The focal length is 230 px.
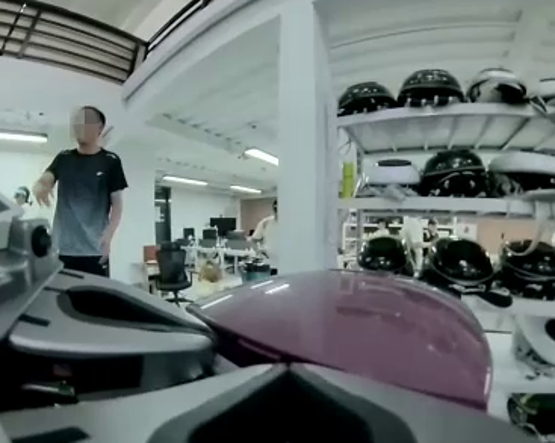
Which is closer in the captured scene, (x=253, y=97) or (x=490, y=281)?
(x=490, y=281)

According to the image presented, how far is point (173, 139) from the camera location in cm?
370.2

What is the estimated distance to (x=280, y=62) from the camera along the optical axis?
115.6 centimetres

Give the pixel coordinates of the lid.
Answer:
[366,321]

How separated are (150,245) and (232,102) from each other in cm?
290.8

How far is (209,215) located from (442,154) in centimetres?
616.5

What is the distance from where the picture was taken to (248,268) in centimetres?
185.2

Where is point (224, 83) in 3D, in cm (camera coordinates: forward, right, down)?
(231.7, -58.0, -150.1)

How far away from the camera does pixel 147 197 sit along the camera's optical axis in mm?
3927

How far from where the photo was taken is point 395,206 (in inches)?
36.85

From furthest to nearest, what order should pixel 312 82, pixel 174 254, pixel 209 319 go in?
pixel 174 254 > pixel 312 82 > pixel 209 319

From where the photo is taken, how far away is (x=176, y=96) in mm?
2110

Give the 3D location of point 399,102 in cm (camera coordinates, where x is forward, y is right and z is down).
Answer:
(98.3, 58.6, -60.0)

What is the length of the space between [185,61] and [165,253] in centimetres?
290.8

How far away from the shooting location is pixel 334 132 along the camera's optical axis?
1104mm

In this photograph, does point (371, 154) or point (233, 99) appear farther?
point (233, 99)

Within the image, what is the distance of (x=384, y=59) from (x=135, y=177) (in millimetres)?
4026

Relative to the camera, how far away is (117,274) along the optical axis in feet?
11.271
